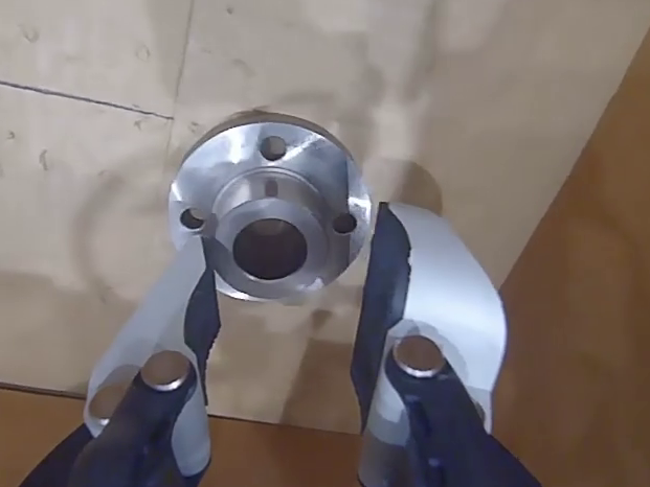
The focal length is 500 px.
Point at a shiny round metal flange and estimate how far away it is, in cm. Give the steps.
Pixel: (281, 200)
Edges: (203, 138), (338, 276)
Apparent size = √((338 - 203)² + (276 - 138)²) = 193 px
Physical size ≈ 5.2 cm
Distance from the camera = focal length × physical size / apparent size = 500 × 5.2 / 193 = 13.5 cm
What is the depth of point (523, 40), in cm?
12.5
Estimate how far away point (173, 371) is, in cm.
8.8
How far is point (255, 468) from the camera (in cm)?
18.1
